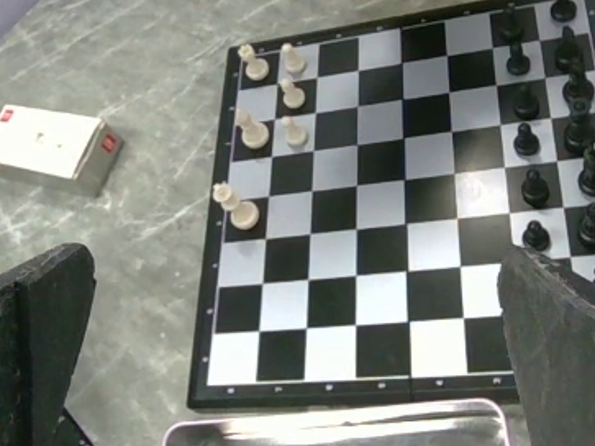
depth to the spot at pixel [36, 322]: 0.12 meters
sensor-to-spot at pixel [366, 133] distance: 0.49 meters
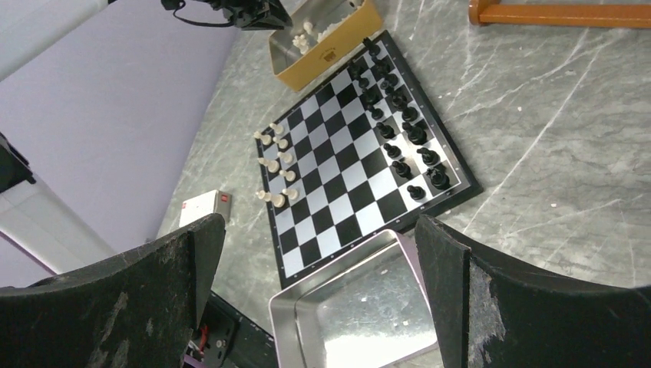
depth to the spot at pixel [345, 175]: 0.44 meters
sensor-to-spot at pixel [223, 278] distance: 0.56 meters
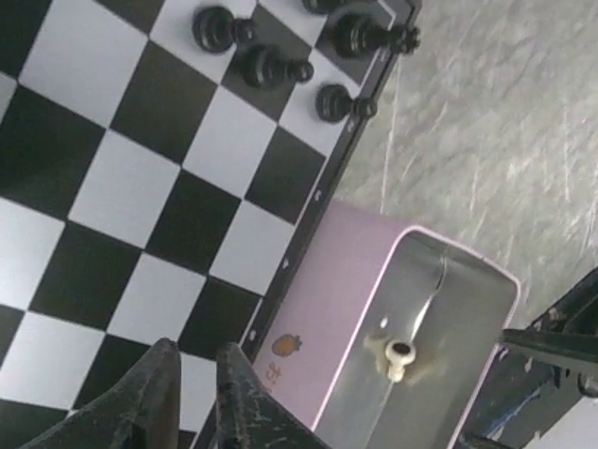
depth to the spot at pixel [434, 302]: 0.37 meters
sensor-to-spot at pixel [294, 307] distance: 0.28 meters
